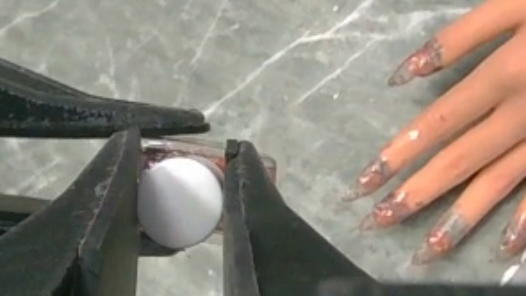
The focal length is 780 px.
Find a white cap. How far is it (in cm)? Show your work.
Position in the image: (180, 204)
Opposite edges: (180, 157), (180, 248)
Size in the image = 248 - 157 = 91 px
Actual size ≈ 1.6 cm
Distance = focal length * actual size / size in the image = 780 * 1.6 / 91 = 13.7 cm
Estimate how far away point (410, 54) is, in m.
0.380
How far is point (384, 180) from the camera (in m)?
0.373
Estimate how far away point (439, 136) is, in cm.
36.6
